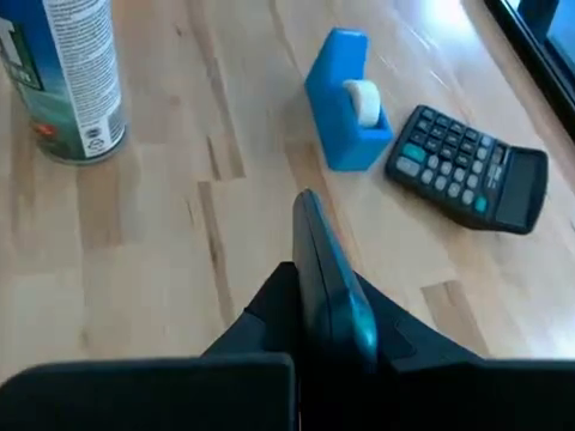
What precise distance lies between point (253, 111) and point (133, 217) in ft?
0.51

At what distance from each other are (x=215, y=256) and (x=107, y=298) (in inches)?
3.17

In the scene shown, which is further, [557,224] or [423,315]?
[557,224]

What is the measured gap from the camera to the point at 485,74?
0.52m

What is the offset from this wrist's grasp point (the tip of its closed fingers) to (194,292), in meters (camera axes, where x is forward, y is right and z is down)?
(0.174, -0.078, 0.038)

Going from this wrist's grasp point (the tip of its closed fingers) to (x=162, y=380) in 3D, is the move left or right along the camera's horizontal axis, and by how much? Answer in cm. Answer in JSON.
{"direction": "left", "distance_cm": 2.1}

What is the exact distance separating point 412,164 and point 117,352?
0.30m

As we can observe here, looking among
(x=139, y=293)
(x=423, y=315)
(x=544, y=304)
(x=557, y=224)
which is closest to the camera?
(x=139, y=293)

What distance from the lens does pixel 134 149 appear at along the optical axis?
321 mm

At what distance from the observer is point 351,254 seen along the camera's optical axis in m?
0.34

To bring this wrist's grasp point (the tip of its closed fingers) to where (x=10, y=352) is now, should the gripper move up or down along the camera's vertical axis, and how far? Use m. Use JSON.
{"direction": "down", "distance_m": 0.066}

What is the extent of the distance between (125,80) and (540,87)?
21.37 inches

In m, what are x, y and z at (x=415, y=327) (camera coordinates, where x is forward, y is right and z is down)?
(0.070, 0.023, 0.020)

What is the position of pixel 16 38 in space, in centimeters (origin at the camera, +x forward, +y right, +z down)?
(20.3, -14.4, -9.4)

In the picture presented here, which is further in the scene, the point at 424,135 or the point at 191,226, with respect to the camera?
the point at 424,135

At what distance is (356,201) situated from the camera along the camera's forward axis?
1.188ft

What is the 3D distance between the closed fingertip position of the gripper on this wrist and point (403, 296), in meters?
0.25

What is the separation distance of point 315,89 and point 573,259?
329 millimetres

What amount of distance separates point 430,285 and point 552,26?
9.254 feet

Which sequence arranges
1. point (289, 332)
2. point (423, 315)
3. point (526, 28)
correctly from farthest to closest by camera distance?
point (526, 28)
point (423, 315)
point (289, 332)

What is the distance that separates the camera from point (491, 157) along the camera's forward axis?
402 millimetres

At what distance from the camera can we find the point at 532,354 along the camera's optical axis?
34.6 cm

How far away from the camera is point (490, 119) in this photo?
479 mm

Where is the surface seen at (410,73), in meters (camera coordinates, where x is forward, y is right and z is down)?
(0.472, 0.150, -0.173)

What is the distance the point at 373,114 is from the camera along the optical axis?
1.111 feet

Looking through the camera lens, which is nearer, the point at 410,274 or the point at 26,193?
the point at 26,193

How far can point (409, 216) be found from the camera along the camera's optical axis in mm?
374
